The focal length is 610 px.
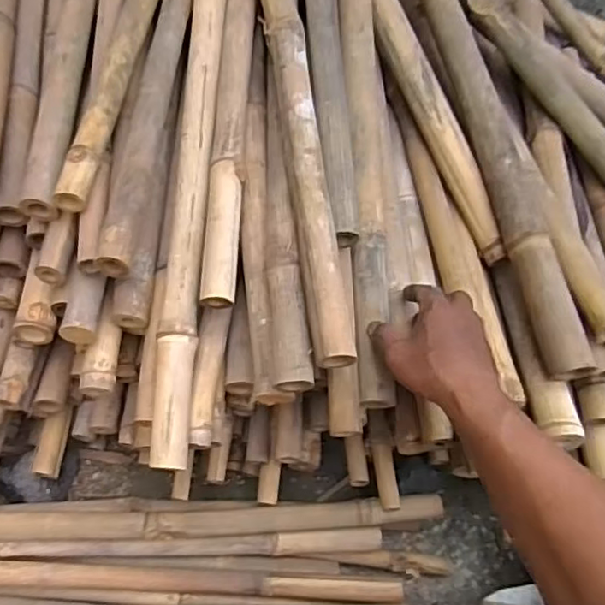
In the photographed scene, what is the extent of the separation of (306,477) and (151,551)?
231mm

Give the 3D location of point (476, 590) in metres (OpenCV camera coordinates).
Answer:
(0.206, 0.360, 0.750)

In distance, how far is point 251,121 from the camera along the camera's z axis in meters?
0.670

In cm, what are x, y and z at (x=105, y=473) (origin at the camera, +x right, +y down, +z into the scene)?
(-27.2, 23.6, 76.9)

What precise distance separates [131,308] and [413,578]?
19.37 inches

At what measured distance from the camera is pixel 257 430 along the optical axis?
711 mm

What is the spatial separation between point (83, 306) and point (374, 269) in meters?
0.289

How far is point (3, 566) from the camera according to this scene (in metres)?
0.631

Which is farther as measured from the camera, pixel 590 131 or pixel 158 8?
pixel 590 131

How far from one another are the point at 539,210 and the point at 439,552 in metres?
0.425

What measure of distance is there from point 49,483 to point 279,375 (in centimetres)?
37.7

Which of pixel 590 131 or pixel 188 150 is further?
pixel 590 131

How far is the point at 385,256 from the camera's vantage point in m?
0.651

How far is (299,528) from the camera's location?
70.2 cm

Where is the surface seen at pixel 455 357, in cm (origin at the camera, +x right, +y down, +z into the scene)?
(11.6, 4.9, 50.9)

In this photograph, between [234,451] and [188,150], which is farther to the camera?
[234,451]

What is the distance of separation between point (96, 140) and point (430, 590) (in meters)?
0.646

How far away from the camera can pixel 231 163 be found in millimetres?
614

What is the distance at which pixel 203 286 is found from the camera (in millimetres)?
574

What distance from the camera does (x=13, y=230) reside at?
1.985 feet

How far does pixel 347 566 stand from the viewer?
0.740m
